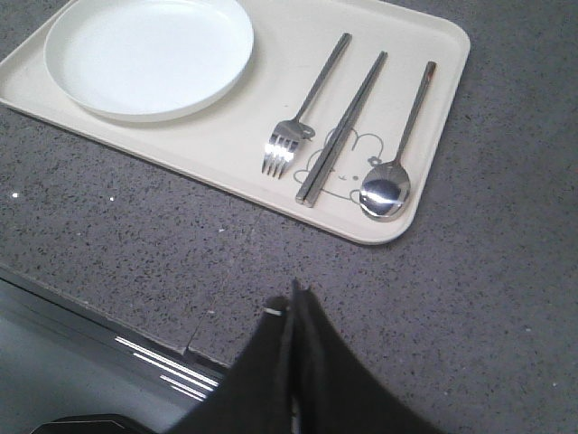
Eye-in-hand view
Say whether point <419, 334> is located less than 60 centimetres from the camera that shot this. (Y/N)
Y
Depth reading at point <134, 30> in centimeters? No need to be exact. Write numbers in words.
forty-three centimetres
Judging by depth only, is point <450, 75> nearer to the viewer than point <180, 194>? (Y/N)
N
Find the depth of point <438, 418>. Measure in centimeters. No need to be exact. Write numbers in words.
twenty-seven centimetres
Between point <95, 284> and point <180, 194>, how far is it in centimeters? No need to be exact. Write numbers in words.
nine centimetres
